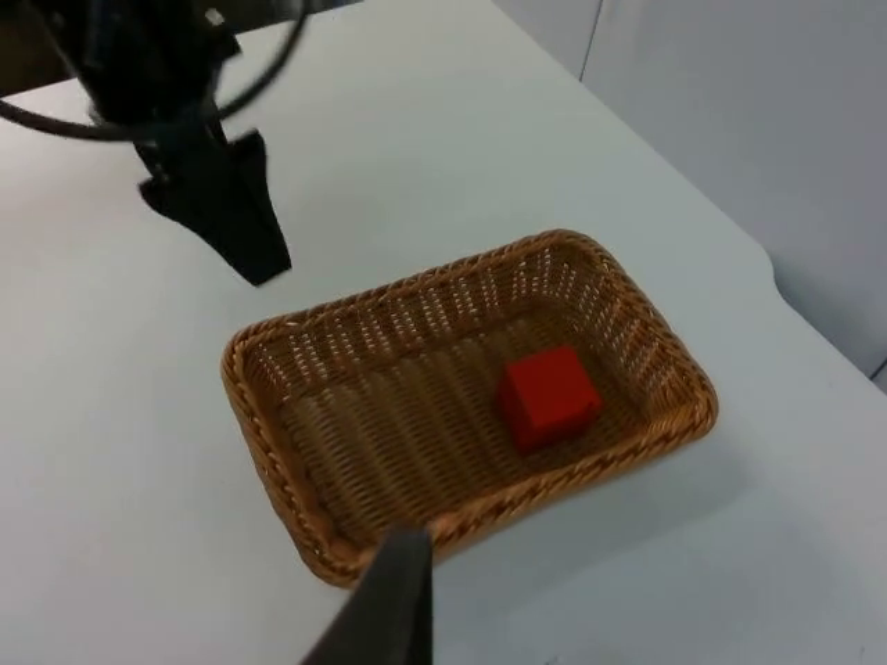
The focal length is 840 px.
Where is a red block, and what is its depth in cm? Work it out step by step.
Pixel: (546, 398)
Opposite edges: (503, 416), (589, 380)
Size in the image = √((589 - 503)² + (416 - 380)²) = 93 px
Real size ≈ 6.4 cm
Distance from the camera = focal length × real size / size in the image = 840 × 6.4 / 93 = 57.8 cm
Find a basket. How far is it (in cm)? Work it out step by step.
Pixel: (362, 394)
Opposite edges: (259, 474), (658, 316)
Size in the image = √((658 - 259)² + (474 - 316)²) = 429 px
Real size ≈ 29.8 cm
Distance from the camera = focal length × real size / size in the image = 840 × 29.8 / 429 = 58.3 cm
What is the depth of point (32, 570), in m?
0.518
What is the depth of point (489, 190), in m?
0.755
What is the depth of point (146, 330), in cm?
62.8
